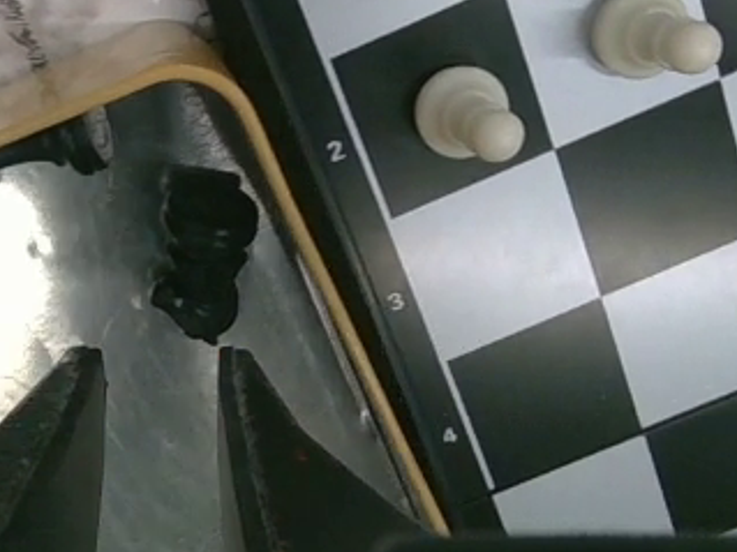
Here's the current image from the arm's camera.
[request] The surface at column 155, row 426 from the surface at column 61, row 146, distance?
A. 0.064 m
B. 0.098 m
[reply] A. 0.064 m
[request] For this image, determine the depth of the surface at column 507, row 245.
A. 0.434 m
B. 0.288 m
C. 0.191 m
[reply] C. 0.191 m
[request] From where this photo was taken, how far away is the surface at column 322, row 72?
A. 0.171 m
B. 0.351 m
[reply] A. 0.171 m
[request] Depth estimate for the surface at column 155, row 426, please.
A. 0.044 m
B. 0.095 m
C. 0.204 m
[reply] C. 0.204 m
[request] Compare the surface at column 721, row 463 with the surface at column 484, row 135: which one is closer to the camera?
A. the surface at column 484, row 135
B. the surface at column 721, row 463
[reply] A. the surface at column 484, row 135
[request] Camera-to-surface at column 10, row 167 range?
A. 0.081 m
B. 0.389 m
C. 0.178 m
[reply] C. 0.178 m
